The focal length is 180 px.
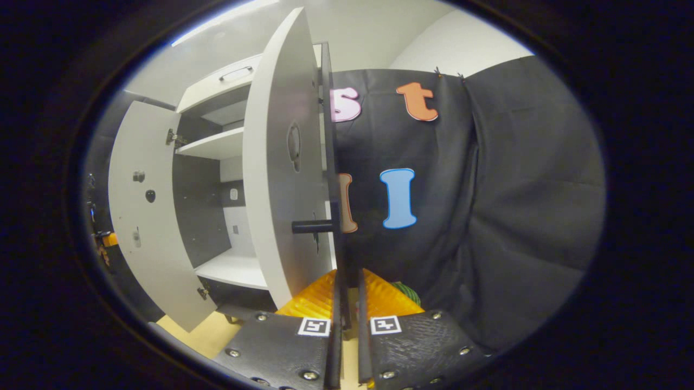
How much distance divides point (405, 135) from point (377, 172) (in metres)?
0.23

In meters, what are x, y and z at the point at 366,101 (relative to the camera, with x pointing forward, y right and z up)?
(0.670, 0.083, 0.501)

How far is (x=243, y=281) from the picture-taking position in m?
0.41

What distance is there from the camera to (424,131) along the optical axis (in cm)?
69.1

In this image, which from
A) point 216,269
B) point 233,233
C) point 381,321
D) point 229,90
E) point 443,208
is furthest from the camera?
point 443,208

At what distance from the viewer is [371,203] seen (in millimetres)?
737

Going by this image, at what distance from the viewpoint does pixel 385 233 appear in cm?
76.0

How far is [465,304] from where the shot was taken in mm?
693

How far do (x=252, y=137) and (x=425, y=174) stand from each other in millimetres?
760

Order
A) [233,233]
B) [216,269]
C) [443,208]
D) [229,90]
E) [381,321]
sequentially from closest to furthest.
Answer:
[381,321] < [229,90] < [216,269] < [233,233] < [443,208]

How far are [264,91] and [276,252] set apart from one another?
11.4 centimetres

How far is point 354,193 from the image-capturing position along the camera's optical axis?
0.73 m

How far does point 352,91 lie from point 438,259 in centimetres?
102.9

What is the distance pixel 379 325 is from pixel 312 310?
4.1 centimetres

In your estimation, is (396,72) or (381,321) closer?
(381,321)

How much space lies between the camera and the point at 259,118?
0.08m

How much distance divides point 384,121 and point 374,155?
0.623ft

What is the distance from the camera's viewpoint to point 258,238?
92mm

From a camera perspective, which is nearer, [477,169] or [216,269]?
[216,269]

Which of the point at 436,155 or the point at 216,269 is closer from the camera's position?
the point at 216,269

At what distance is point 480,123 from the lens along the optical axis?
2.043 feet

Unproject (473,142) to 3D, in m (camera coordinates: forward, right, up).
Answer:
(0.670, 0.627, 0.323)

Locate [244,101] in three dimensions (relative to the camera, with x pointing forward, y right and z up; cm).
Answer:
(38.2, -31.7, 33.9)
